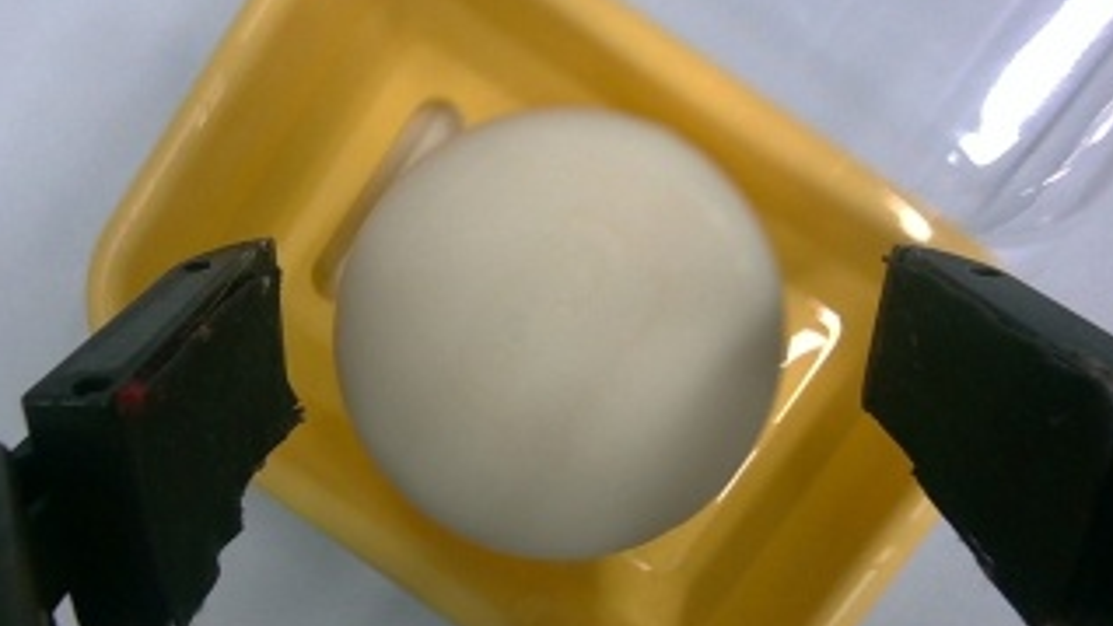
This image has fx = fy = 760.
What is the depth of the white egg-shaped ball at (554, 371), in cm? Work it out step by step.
Physical size ≈ 6.1 cm
Edge pixels: (554, 110), (554, 557)
Apparent size = 557 - 110 = 447 px
Depth = focal length · physical size / apparent size = 760 · 6.1 / 447 = 10.4 cm
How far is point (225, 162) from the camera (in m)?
0.125
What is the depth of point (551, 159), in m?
0.102
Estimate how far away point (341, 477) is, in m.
0.121
